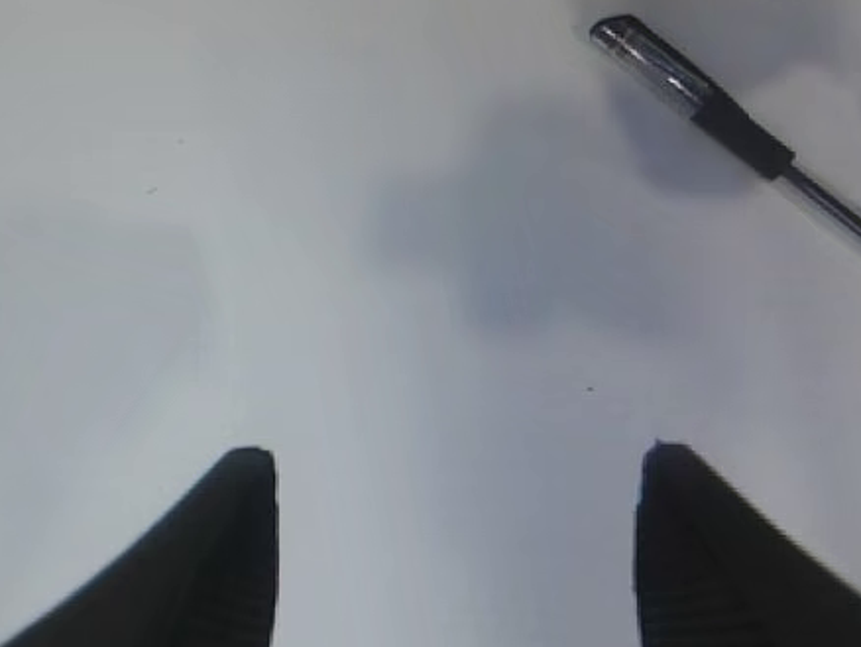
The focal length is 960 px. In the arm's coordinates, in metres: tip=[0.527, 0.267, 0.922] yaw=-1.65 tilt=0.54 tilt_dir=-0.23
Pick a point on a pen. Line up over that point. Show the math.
Pen: pixel (626, 38)
Where the gripper would land: (399, 465)
Offset right in the picture ≈ 0.064 m
Offset up in the picture ≈ 0.122 m
Picture right, in the arm's axes = (cos(yaw), sin(yaw)) = (cos(-1.65), sin(-1.65)) = (-0.079, -0.997)
Picture up, in the arm's axes = (-sin(yaw), cos(yaw)) = (0.997, -0.079)
Move = offset right * picture right + offset up * picture up = 0.064 * (-0.079, -0.997) + 0.122 * (0.997, -0.079) = (0.117, -0.073) m
Target = tip + move = (0.527, 0.267) + (0.117, -0.073) = (0.644, 0.194) m
Length of the move = sqrt(0.117^2 + (-0.073)^2) = 0.138 m
Lined up to begin with (within 0.02 m)? 0.138 >= 0.02, so no
